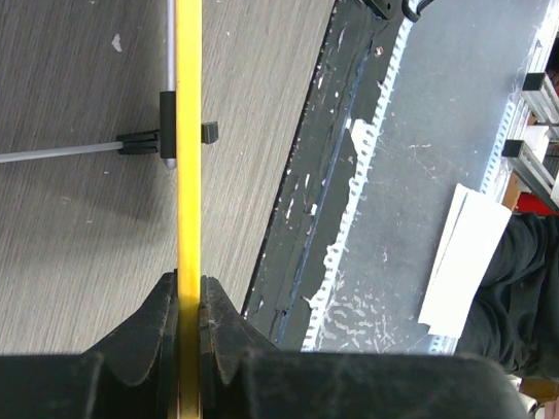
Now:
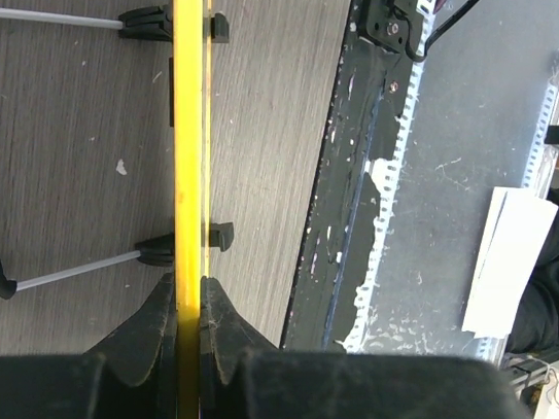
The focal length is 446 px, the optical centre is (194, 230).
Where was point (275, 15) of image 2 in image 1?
out of view
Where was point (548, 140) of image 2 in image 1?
[505, 153]
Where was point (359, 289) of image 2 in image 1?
[330, 249]
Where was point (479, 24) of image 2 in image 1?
[456, 19]
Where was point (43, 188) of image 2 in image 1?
[35, 37]
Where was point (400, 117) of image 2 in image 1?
[382, 85]
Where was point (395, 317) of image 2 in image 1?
[360, 289]
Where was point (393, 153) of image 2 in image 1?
[372, 119]
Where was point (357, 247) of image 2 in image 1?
[332, 204]
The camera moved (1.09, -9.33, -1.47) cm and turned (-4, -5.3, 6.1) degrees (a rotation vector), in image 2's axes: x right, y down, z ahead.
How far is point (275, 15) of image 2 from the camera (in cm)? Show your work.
Same point in image 1: out of view, so can't triangulate
Estimated depth: about 34.0 cm
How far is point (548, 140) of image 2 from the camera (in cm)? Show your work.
Same point in image 1: (505, 153)
Lens distortion: small
Without the rotation = (505, 153) rotated by (4, 5.3, -6.1) degrees = (564, 75)
Shift in y = 75 - 140 = -65 px
Pixels from centre = 75 - 230 = -155 px
Depth = (focal length * move down - pixels from centre * move ahead) / shift = (446 * (-9.33) - (-155) * (-1.47)) / (-65) = (-4161.18 - 227.85) / (-65) = -4389.03 / (-65) = 67.5 cm
